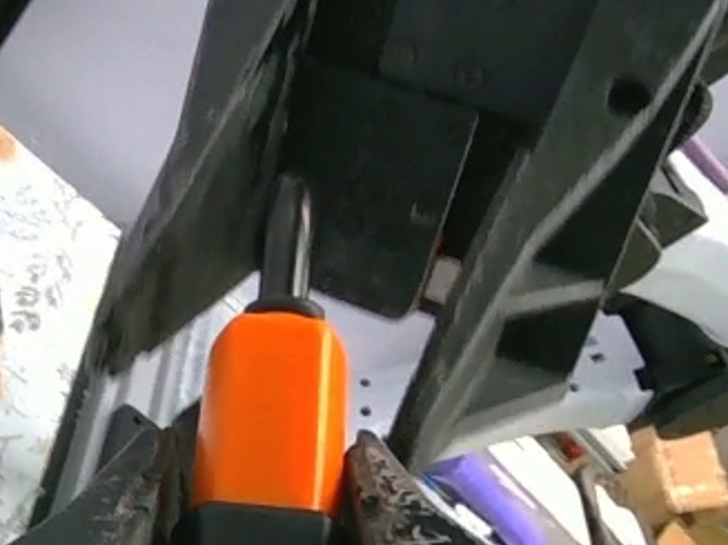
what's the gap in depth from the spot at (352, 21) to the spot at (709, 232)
7.7 inches
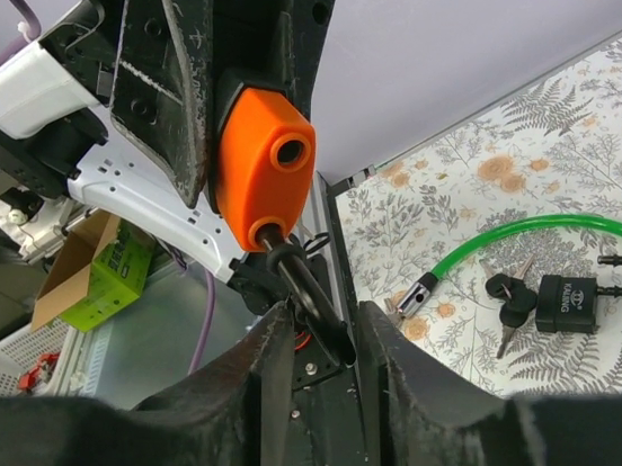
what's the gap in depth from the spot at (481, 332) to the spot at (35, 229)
33.5 inches
